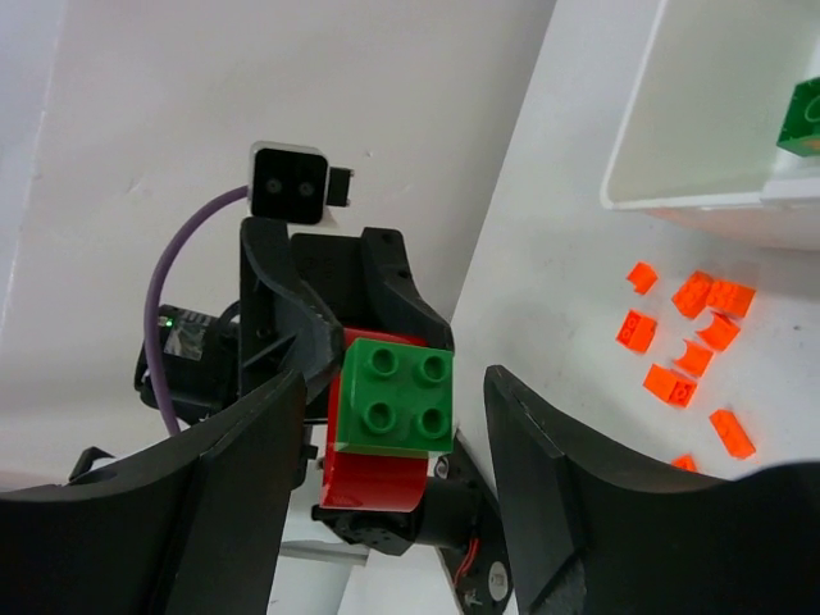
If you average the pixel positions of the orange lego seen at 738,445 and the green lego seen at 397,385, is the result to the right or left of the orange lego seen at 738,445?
left
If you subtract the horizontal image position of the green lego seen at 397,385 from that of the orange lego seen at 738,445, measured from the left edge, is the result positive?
yes
